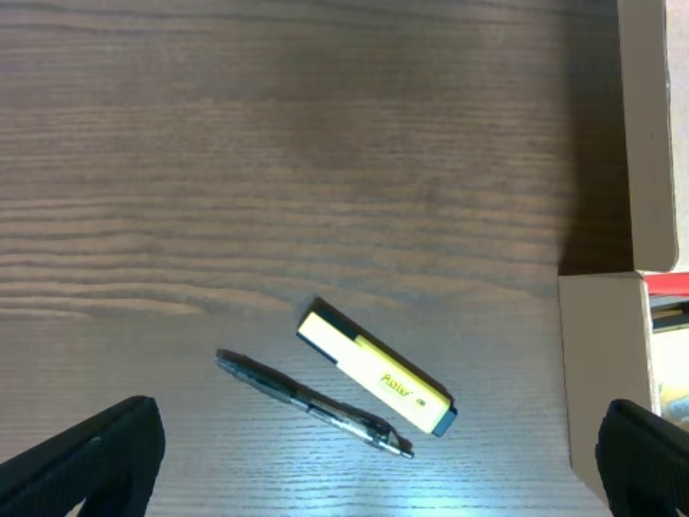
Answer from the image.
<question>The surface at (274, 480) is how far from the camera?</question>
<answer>31.3 cm</answer>
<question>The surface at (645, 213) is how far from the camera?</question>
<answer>20.1 cm</answer>
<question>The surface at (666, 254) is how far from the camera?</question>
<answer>18.9 cm</answer>
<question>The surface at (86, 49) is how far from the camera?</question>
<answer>32.8 cm</answer>
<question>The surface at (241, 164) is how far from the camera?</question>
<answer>32.1 cm</answer>
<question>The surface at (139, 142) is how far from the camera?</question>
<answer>32.4 cm</answer>
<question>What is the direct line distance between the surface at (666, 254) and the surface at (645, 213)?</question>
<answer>2.3 cm</answer>
